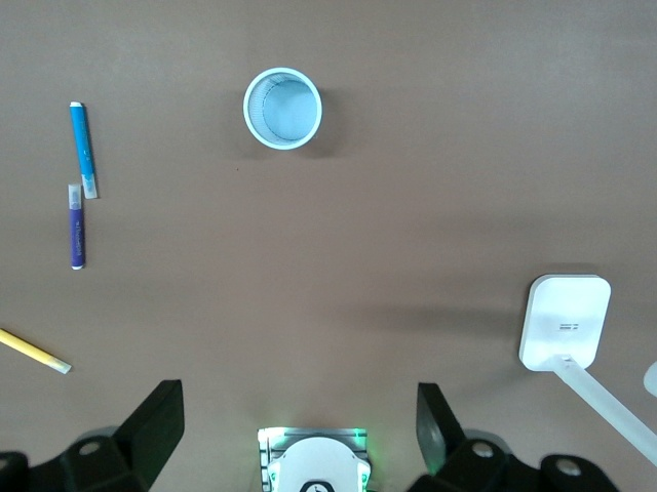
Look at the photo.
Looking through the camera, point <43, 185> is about 22.8 in away.
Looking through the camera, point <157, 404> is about 5.1 in away.
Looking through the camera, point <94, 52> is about 20.6 in away.
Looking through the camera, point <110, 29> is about 20.2 in away.
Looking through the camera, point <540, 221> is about 23.2 in away.
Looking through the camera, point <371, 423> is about 27.9 in away.
